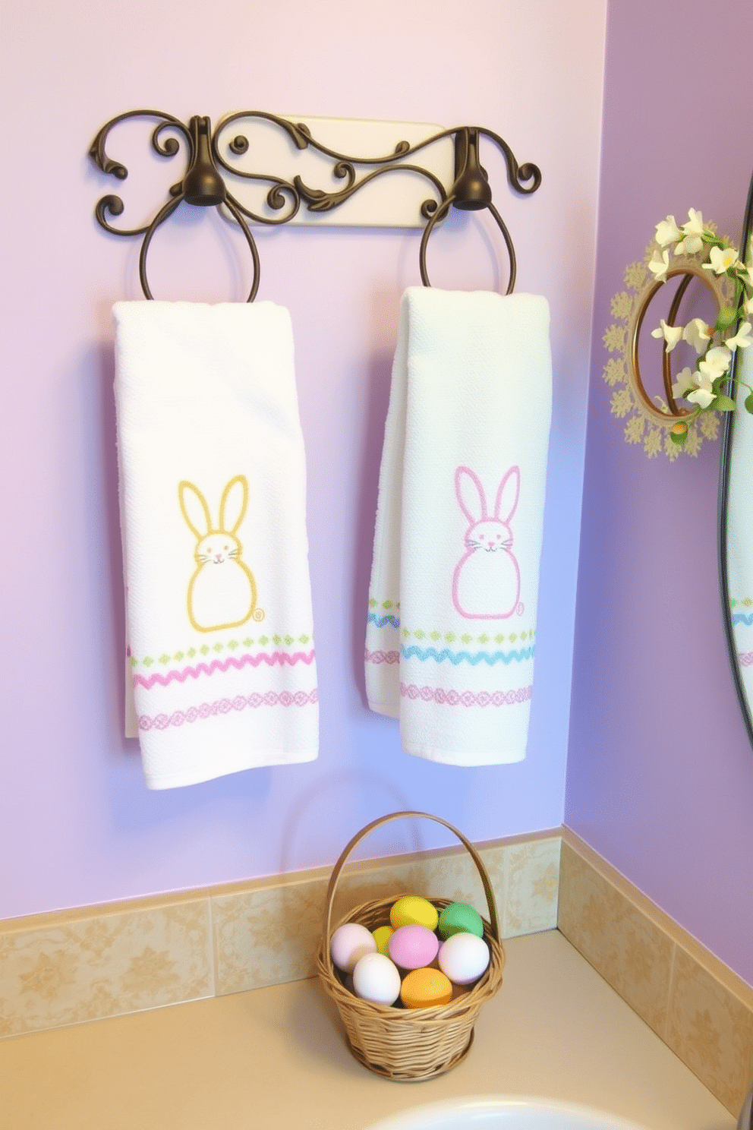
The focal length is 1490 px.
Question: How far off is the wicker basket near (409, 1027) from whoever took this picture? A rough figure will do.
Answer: It's 1.07 metres away.

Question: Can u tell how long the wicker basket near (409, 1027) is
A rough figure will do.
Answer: About 0.20 metres, I think.

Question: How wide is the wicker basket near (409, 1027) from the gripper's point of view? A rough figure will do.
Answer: That'd be about 0.13 metres.

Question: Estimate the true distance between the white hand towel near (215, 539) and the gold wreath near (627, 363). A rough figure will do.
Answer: The distance is about 0.35 metres.

